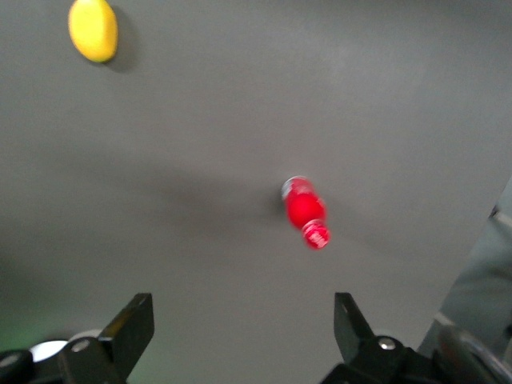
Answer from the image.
Panning which way, right or left, would carry the yellow lemon out of view before it ever reaches the centre? right
If this photo is mirrored horizontally, which side of the bottle seen at (306,212) will the yellow lemon be on, left or right? right
